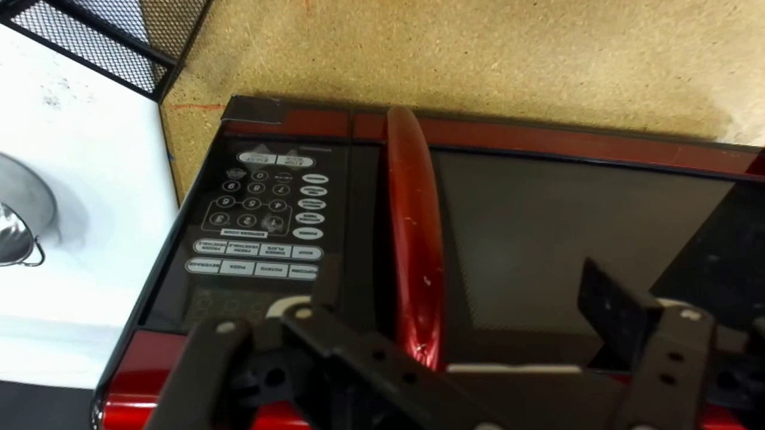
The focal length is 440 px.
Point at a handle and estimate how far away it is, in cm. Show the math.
Pixel: (416, 233)
Edge pixels: (392, 240), (441, 236)
Span in the image = sqrt((441 - 392)^2 + (240 - 236)^2) = 49 px
Physical span ≈ 2.3 cm
Distance from the camera = focal length * physical span / span in the image = 440 * 2.3 / 49 = 20.7 cm
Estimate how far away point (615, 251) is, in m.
0.28
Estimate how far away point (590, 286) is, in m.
0.15
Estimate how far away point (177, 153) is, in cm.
43.1
